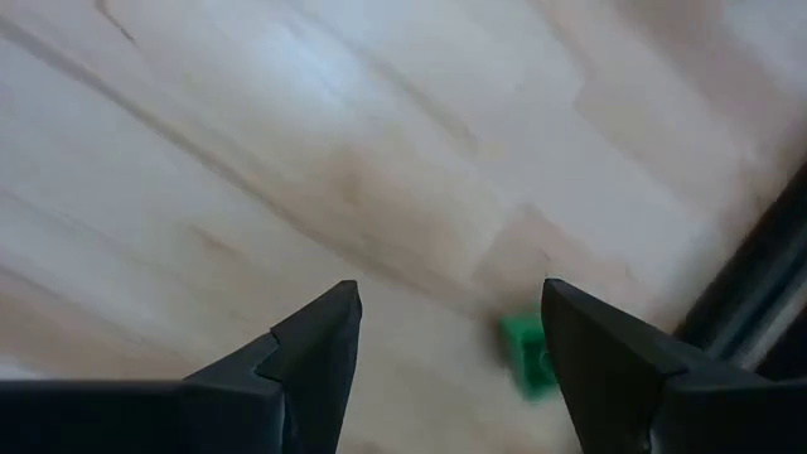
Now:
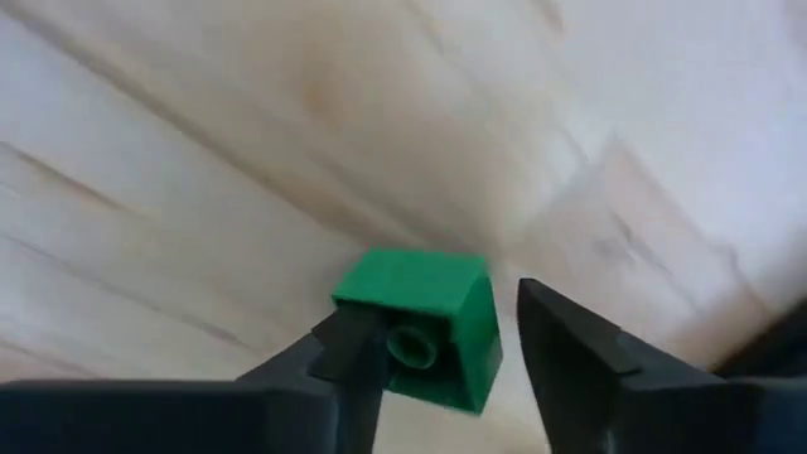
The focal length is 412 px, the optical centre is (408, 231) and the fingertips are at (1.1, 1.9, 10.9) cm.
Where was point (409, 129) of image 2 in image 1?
[402, 210]
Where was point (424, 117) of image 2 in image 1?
[410, 203]
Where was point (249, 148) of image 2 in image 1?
[316, 224]
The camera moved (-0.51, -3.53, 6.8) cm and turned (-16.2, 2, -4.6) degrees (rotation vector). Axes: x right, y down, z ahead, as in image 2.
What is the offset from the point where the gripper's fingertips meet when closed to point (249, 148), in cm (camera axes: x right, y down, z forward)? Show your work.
In image 1: (316, 224)
Lens distortion: small
With the camera's turn undone = (316, 224) rotated by (16.2, -2, 4.6) degrees = (302, 95)
Parallax in x = 302 - 249 = 53 px
Pixels from centre = 302 - 408 = -106 px
Depth = (focal length * move right - pixels from centre * move ahead) / parallax = (412 * (-0.51) - (-106) * 6.8) / 53 = (-210.12 - (-720.8)) / 53 = 510.68 / 53 = 9.6 cm
Right of the camera = (x - centre x) * depth / focal length = (249 - 408) * 9.6 / 412 = -3.7 cm
Down from the camera = (y - centre y) * depth / focal length = (148 - 231) * 9.6 / 412 = -1.9 cm
From the fingertips = (right, down, depth) - fingertips = (-3.7, -1.9, 9.6) - (1.1, 1.9, 10.9) = (-4.8, -3.8, -1.3) cm
Between the fingers? no
